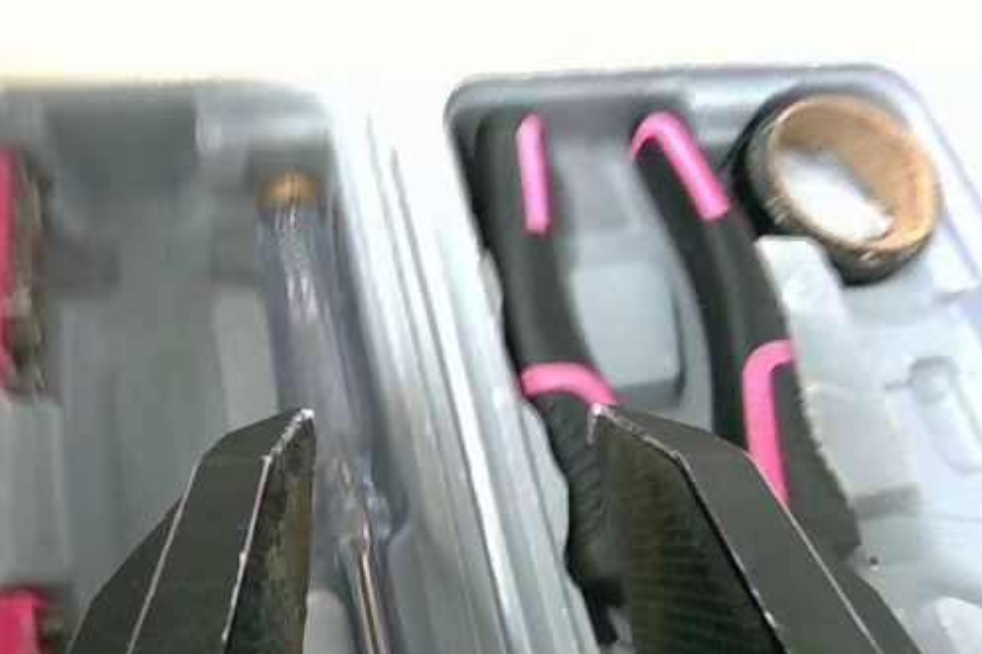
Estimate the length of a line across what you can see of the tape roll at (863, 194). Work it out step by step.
Physical size ≈ 4.1 cm
Opposite edges: (749, 131), (930, 232)
Size in the image = √((930 - 749)² + (232 - 131)²) = 207 px
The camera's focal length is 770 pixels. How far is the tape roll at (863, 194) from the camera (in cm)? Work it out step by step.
Depth = focal length × physical size / size in the image = 770 × 4.1 / 207 = 15.3 cm
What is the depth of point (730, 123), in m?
0.163
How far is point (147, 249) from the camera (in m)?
0.143
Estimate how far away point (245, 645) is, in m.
0.063
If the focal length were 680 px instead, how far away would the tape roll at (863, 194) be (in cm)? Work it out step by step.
Depth = focal length × physical size / size in the image = 680 × 4.1 / 207 = 13.5 cm
